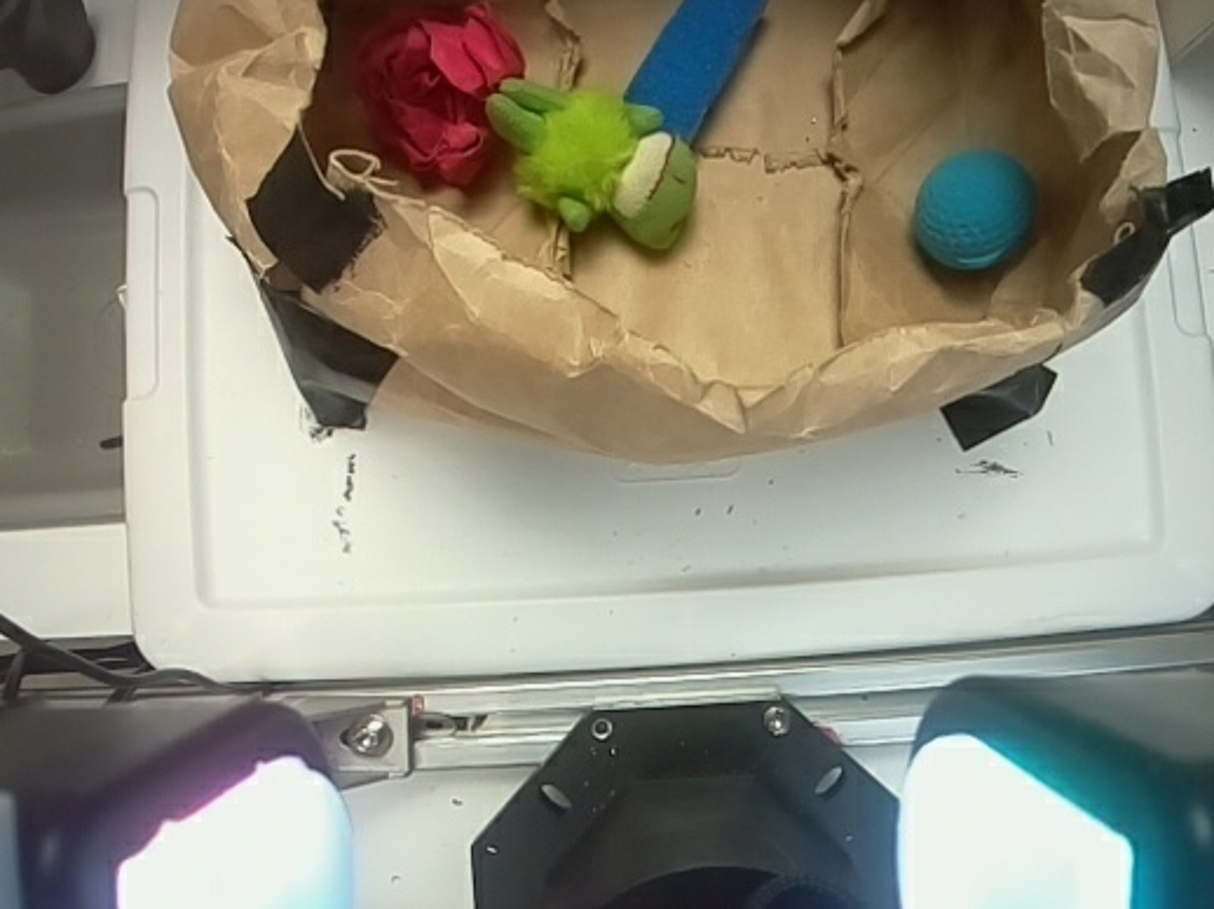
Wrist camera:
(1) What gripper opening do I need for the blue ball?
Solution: About 3.8 cm.
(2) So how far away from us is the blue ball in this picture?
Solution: About 25.0 cm.
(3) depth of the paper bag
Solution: About 15.7 cm.
